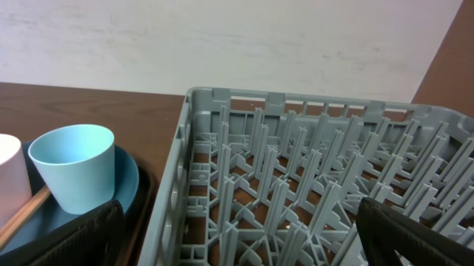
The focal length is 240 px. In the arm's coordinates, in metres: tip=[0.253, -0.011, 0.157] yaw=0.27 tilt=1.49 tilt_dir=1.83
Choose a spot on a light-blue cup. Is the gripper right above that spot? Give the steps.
Light-blue cup: pixel (74, 174)
Going straight down, the gripper lands: below the image
Offset right in the image ~ -0.149 m
Offset up in the image ~ 0.115 m
Image right, in the arm's axes = (cos(yaw), sin(yaw)) = (cos(0.27), sin(0.27)) = (0.964, 0.267)
Image up, in the arm's axes = (-sin(yaw), cos(yaw)) = (-0.267, 0.964)
Move = offset right * image right + offset up * image up = -0.149 * (0.964, 0.267) + 0.115 * (-0.267, 0.964) = (-0.174, 0.071) m
Target = tip + move = (0.253, -0.011) + (-0.174, 0.071) = (0.079, 0.060) m
Distance to move = sqrt((-0.174)**2 + 0.071**2) = 0.188 m
Lined up (within 0.02 m)? 0.188 >= 0.02, so no
